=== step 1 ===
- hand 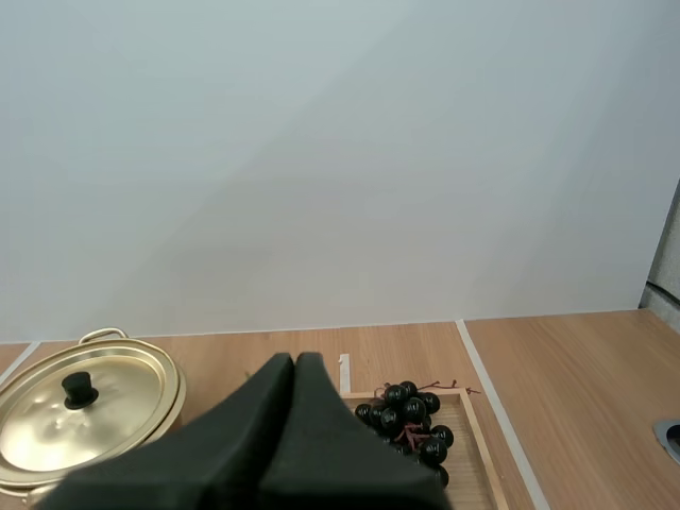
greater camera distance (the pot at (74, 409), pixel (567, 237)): pixel (567, 237)
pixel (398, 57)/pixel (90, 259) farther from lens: pixel (90, 259)
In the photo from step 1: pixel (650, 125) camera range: 46 cm
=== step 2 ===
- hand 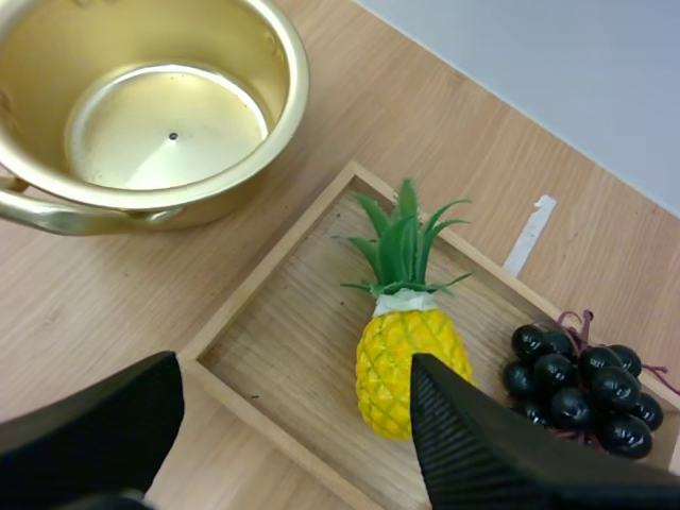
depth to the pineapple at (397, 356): 19 cm
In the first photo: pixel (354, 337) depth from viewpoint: 57 cm
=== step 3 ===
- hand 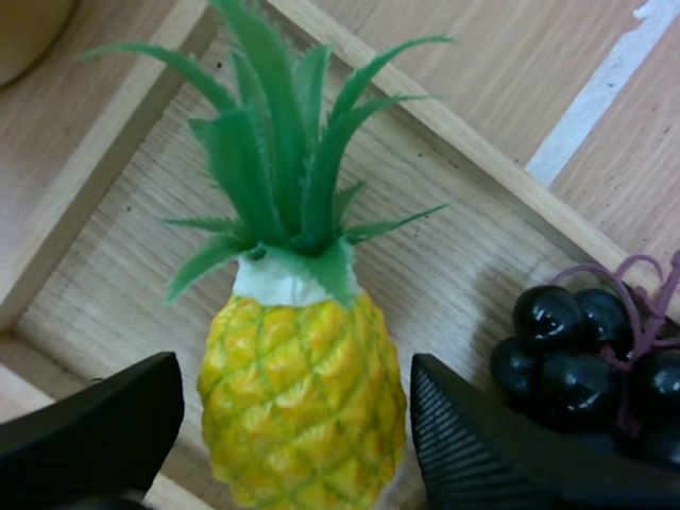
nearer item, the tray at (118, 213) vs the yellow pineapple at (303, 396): the yellow pineapple
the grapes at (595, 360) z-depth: 12 cm
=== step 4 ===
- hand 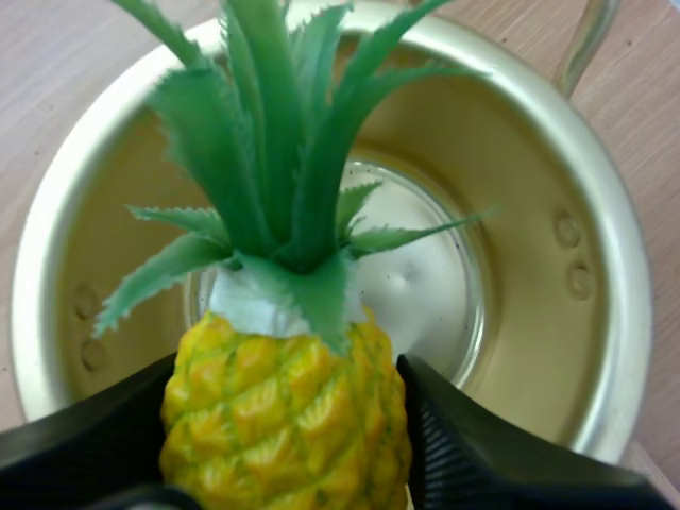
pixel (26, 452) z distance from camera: 6 cm
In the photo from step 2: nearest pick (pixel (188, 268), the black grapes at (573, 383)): the black grapes at (573, 383)
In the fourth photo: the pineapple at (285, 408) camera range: 7 cm
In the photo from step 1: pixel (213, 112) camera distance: 45 cm
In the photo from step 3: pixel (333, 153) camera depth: 10 cm
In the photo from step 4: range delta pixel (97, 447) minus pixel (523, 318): -7 cm
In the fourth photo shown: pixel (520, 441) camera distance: 7 cm
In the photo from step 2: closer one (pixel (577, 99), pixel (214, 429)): pixel (214, 429)
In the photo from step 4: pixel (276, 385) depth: 8 cm
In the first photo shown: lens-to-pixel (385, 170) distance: 48 cm
